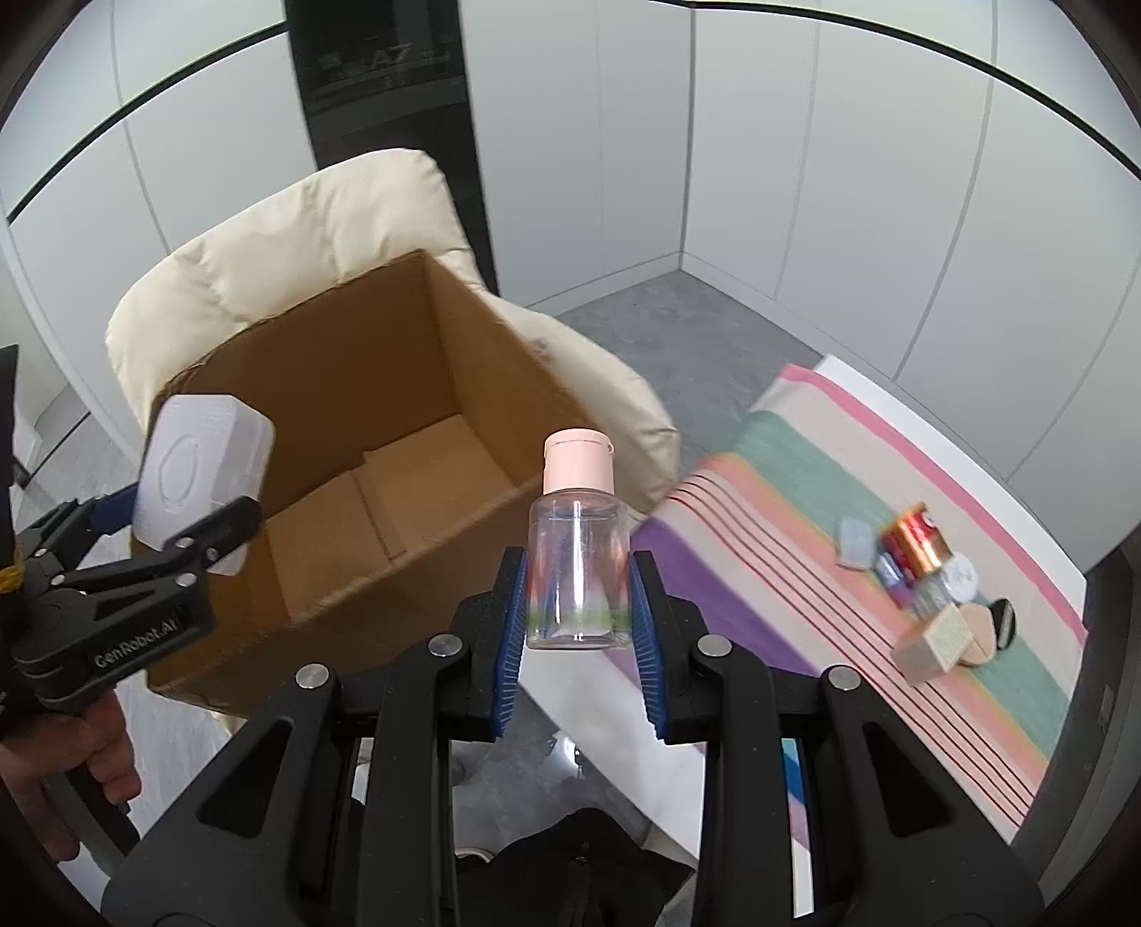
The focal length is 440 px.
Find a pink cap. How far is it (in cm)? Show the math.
Position in the image: (576, 455)
Endpoints: (545, 461), (611, 461)
Apparent size = 611 - 545 = 66 px
Real size ≈ 1.9 cm
Depth = focal length · real size / apparent size = 440 · 1.9 / 66 = 12.7 cm
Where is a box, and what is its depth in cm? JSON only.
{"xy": [410, 410], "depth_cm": 46.7}
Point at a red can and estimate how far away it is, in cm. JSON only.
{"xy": [913, 539], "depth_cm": 29.3}
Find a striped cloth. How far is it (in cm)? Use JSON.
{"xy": [739, 539], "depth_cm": 36.0}
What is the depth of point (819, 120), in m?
0.768
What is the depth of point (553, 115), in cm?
88.7
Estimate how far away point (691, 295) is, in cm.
143.7
